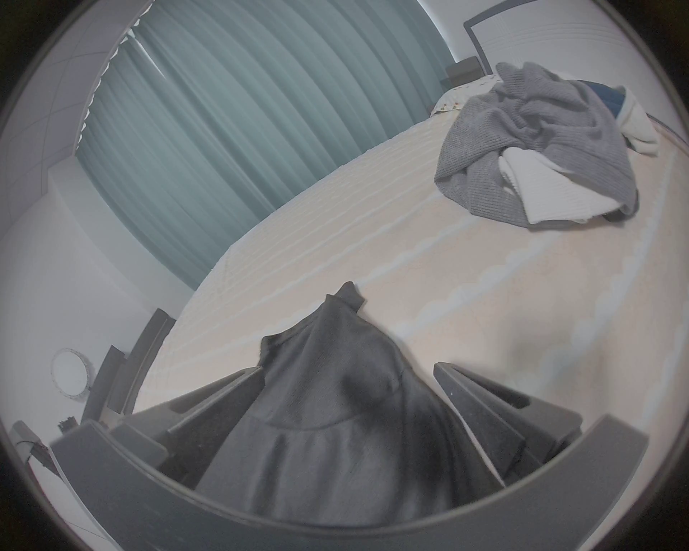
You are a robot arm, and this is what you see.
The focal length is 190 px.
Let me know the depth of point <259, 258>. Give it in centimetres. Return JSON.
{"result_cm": 51.5}

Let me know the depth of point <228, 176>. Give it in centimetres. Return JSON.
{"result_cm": 117.1}

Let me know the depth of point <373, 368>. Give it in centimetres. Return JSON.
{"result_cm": 11.8}

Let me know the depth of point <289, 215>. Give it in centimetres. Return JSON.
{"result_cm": 70.0}

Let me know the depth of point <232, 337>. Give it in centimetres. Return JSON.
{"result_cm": 28.6}

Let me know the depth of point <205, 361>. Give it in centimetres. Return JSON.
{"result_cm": 28.3}

